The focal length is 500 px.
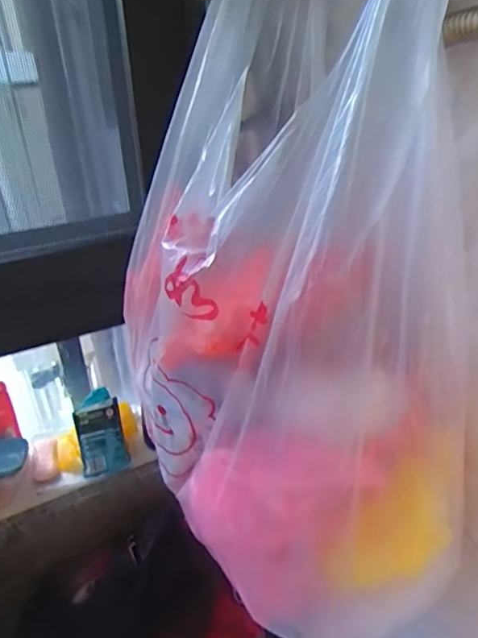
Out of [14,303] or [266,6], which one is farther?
[14,303]

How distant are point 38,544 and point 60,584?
0.076m

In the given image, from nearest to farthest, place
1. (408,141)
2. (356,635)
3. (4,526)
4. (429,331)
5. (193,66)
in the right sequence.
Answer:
(408,141), (429,331), (356,635), (193,66), (4,526)

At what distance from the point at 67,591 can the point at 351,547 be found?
2.383 ft

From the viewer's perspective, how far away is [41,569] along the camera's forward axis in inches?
33.77

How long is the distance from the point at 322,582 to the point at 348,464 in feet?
0.258

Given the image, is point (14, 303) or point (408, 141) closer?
point (408, 141)

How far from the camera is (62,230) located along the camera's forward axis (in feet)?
2.316

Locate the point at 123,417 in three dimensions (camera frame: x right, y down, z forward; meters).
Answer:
(-0.199, 0.170, 0.912)

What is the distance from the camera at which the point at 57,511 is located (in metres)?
0.865

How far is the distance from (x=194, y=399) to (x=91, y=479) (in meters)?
0.621

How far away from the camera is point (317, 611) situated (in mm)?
319

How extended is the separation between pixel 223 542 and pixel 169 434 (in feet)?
0.265

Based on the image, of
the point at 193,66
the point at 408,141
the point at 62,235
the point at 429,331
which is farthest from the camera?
the point at 62,235

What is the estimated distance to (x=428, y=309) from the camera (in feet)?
0.901

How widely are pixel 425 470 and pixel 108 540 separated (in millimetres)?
721

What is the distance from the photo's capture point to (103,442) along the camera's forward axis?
2.867 ft

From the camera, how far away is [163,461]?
397 mm

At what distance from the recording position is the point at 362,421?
291mm

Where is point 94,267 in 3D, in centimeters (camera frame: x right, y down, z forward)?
(-20.0, -7.5, 71.6)

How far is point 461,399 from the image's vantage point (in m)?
0.284

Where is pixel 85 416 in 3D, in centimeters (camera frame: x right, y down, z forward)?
(-25.7, 16.2, 88.7)
